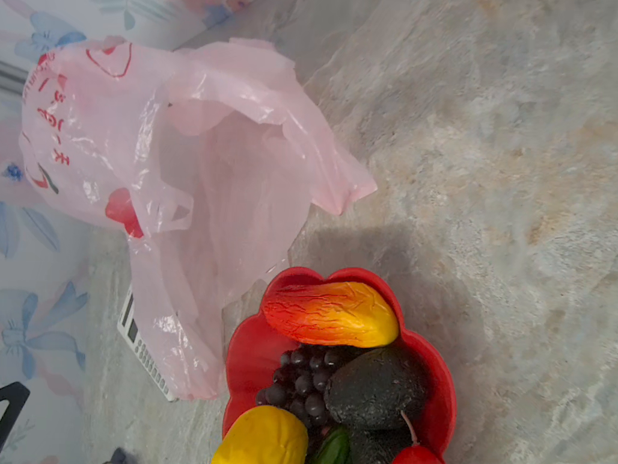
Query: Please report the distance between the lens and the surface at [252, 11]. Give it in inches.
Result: 21.9 inches
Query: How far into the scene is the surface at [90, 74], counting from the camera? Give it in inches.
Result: 13.4 inches
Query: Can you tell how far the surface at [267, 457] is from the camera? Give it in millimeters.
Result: 304 millimeters
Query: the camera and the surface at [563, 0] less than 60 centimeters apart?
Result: yes
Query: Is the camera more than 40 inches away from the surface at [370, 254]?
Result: no
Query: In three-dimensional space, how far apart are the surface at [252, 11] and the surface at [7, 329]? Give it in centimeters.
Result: 60.7 centimeters
